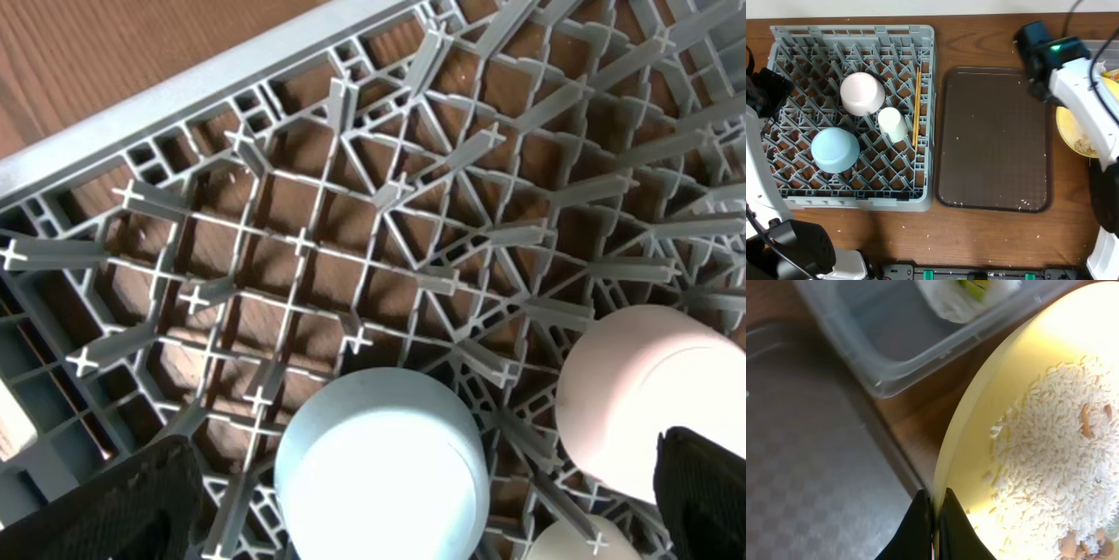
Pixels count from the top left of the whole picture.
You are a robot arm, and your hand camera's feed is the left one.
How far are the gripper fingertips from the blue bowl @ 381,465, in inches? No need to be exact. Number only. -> 6
